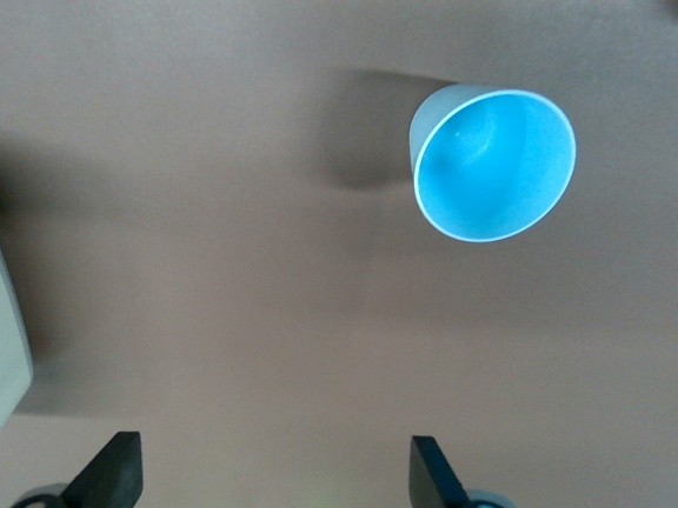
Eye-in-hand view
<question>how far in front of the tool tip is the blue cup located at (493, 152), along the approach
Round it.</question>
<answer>0.14 m.</answer>
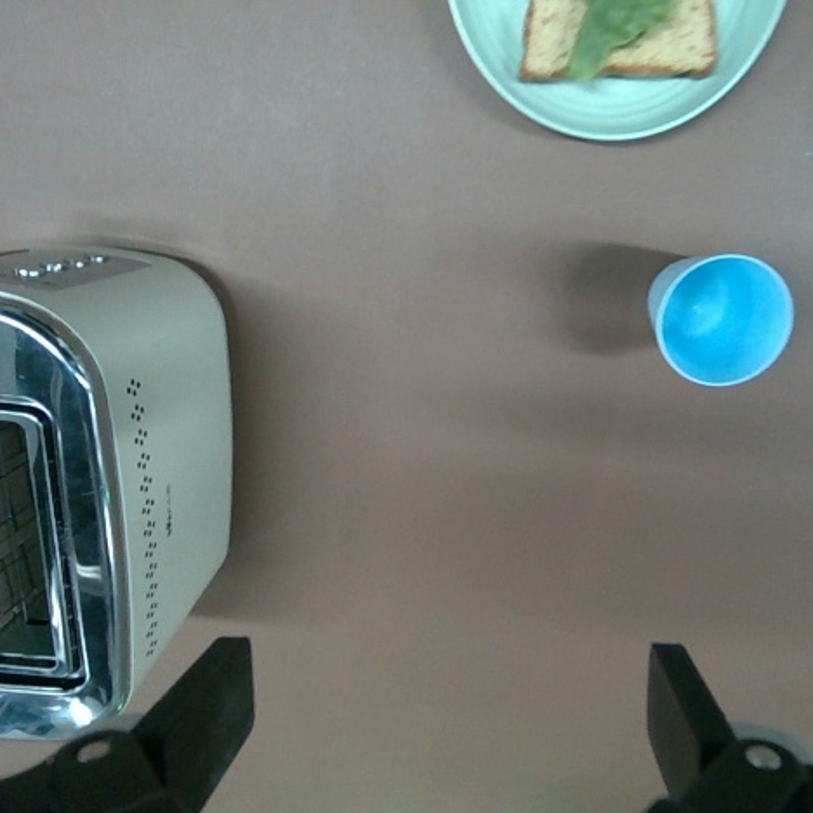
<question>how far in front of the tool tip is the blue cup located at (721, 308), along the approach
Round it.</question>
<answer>0.31 m.</answer>
